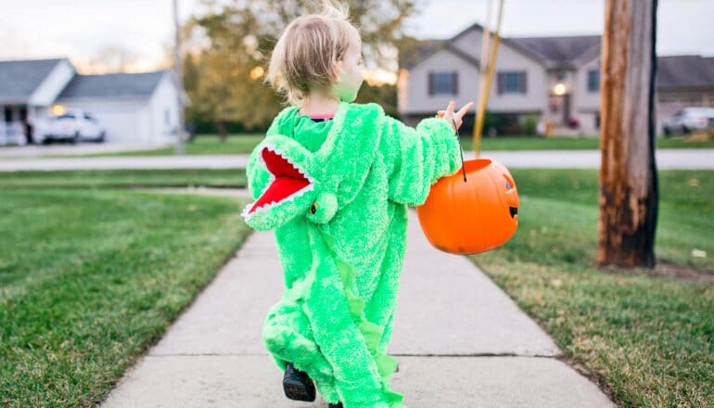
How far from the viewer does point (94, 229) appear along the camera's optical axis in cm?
620

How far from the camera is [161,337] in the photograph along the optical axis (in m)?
3.20

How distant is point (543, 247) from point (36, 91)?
3477 centimetres

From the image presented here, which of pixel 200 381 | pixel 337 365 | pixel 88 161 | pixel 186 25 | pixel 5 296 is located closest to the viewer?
pixel 337 365

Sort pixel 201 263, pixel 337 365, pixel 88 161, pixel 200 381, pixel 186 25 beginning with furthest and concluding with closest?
1. pixel 186 25
2. pixel 88 161
3. pixel 201 263
4. pixel 200 381
5. pixel 337 365

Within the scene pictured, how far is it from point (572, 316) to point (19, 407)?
2.73 m

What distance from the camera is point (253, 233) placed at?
6246 millimetres

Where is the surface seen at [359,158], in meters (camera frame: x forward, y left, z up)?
(1.97, -0.01, 0.15)

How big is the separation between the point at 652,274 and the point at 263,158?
371 cm

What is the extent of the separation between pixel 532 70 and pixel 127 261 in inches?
1354

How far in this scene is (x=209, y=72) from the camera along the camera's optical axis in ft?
79.9

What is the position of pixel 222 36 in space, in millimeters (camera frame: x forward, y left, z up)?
(21016, 4693, 5822)

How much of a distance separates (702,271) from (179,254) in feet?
13.9

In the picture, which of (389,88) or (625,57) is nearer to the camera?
(625,57)

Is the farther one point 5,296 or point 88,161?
point 88,161

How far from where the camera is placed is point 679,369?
2.62 m

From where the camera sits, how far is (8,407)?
2.32m

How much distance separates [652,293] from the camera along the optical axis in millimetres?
3904

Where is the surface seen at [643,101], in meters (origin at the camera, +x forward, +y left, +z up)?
(4.48, -2.12, 0.76)

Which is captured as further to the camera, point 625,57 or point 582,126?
point 582,126

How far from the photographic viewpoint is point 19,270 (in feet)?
14.9

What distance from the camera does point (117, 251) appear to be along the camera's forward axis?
5.09 metres

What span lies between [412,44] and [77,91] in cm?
2367
